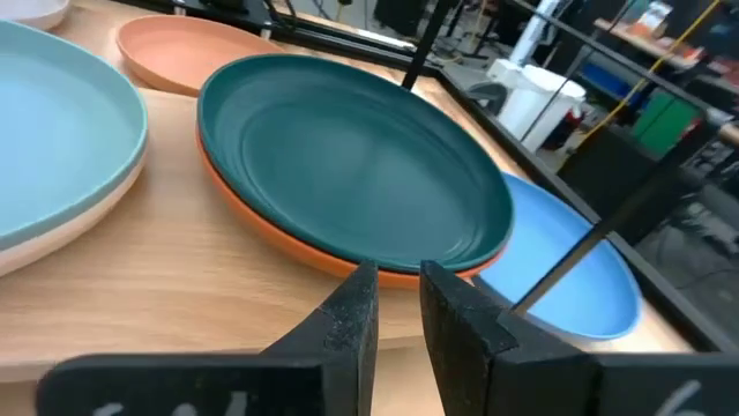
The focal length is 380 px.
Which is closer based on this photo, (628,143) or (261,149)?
(261,149)

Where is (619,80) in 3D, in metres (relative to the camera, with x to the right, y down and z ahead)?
(2.254, -1.162, 3.320)

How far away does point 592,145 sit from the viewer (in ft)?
6.566

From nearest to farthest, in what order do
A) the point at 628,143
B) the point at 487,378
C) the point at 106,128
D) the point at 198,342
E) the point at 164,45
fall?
1. the point at 487,378
2. the point at 198,342
3. the point at 106,128
4. the point at 164,45
5. the point at 628,143

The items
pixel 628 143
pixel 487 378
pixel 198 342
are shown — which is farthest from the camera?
pixel 628 143

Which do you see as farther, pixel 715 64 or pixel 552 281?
pixel 715 64

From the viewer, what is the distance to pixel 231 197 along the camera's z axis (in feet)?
0.538

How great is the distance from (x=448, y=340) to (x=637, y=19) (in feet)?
14.649

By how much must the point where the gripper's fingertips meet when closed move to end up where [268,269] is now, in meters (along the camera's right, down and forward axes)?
(-0.059, 0.011, 0.072)

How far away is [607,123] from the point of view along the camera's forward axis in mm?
2008

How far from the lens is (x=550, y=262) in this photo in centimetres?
34.9

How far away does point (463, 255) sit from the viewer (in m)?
0.218

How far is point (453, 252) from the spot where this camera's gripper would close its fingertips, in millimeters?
120

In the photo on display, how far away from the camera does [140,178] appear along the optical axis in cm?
19.8

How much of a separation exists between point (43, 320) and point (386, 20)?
4362 millimetres

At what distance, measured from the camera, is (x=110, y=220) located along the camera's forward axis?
172mm

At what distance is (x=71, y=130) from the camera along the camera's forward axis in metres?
0.198

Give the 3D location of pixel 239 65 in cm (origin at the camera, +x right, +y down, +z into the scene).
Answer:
(-8.2, -9.2, 23.8)

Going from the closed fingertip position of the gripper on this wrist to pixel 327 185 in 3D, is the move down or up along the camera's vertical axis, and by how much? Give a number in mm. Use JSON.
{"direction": "up", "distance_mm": 34}

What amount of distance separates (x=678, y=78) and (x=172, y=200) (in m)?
2.948

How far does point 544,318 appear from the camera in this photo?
0.283 metres

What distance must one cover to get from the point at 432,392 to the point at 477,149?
17.9 cm

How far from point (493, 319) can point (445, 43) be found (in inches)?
176.99

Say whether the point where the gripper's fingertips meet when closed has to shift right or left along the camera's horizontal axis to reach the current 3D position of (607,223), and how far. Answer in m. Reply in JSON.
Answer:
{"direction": "right", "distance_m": 0.091}

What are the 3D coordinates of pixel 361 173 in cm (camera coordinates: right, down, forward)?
(-0.4, -2.4, 25.1)

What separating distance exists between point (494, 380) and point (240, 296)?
0.130m

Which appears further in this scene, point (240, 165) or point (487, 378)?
point (240, 165)
